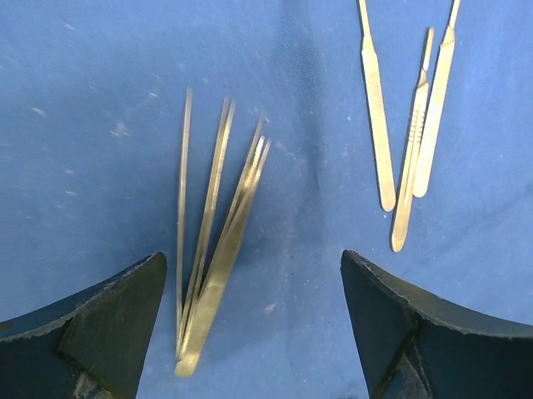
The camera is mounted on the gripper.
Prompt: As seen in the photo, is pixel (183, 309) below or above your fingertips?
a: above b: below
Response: b

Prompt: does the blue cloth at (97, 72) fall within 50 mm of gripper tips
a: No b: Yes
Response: a

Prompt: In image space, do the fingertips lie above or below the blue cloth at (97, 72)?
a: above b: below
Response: b

